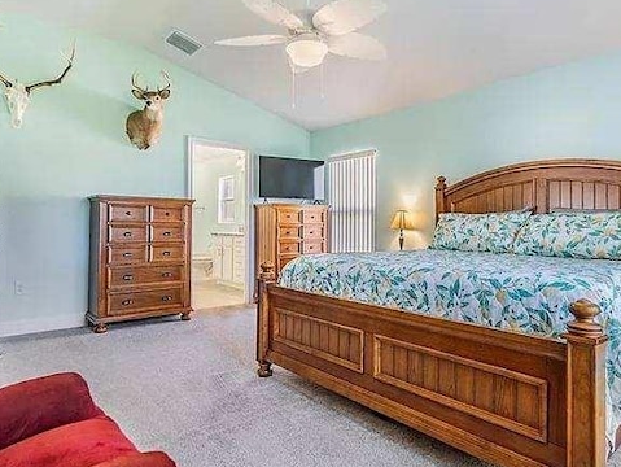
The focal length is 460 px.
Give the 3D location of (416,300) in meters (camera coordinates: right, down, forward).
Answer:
(0.57, 0.36, 2.43)

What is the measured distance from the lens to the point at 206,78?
6.04m

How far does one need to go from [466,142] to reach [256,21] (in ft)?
8.26

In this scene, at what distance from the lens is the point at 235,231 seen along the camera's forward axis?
8295 millimetres

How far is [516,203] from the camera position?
4.40 m

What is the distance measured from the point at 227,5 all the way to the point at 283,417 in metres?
3.60

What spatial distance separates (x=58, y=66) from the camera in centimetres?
505

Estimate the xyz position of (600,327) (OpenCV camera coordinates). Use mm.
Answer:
(1056, 342, 1622)

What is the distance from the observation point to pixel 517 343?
188cm

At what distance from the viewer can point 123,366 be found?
12.2 ft

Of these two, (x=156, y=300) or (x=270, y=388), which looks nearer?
(x=270, y=388)

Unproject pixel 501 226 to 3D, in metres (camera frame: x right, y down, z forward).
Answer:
(1.62, -0.06, 3.85)

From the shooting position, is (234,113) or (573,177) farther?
(234,113)

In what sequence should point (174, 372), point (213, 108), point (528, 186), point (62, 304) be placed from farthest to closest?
point (213, 108)
point (62, 304)
point (528, 186)
point (174, 372)

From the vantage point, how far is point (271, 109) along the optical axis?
261 inches

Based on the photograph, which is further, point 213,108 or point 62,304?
point 213,108

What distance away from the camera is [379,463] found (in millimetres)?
2172

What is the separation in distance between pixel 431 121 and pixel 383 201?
3.95 ft

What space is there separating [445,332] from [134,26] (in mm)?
4600

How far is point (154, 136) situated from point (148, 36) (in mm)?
1079

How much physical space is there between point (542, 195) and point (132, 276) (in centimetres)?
428

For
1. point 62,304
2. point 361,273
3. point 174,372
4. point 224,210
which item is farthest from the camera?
point 224,210

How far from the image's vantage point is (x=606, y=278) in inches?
85.1
